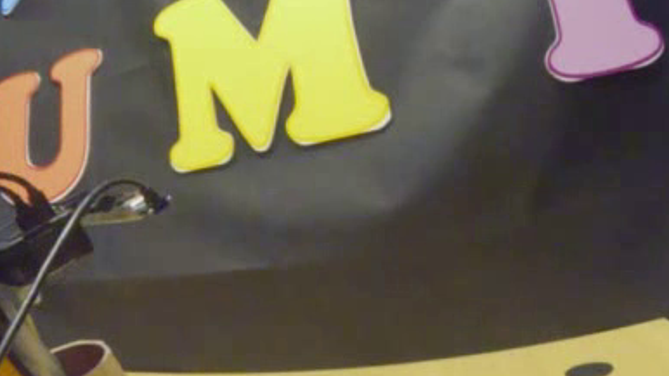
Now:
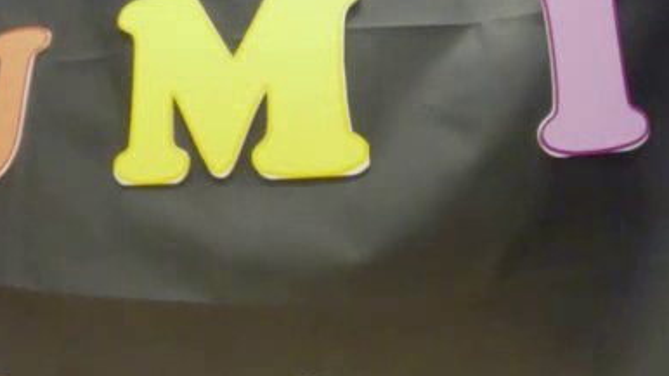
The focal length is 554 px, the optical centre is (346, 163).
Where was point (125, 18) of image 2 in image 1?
[159, 25]
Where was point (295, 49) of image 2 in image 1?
[308, 24]
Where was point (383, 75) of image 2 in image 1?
[395, 34]
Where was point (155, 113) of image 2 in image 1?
[197, 104]
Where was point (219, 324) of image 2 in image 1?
[278, 287]
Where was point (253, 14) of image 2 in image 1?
[268, 0]
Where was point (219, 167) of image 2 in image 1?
[259, 142]
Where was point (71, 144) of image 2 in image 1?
[132, 145]
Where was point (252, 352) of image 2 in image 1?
[310, 311]
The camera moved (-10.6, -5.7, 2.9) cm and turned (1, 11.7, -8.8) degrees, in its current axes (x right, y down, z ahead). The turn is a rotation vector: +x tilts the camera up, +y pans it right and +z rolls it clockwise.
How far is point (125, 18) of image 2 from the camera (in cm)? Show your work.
Same point in image 1: (159, 25)
Lens distortion: too large to triangulate
Estimated depth: about 77.7 cm
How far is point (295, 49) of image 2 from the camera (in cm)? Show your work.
Same point in image 1: (308, 24)
Lens distortion: too large to triangulate
Estimated depth: about 72.9 cm
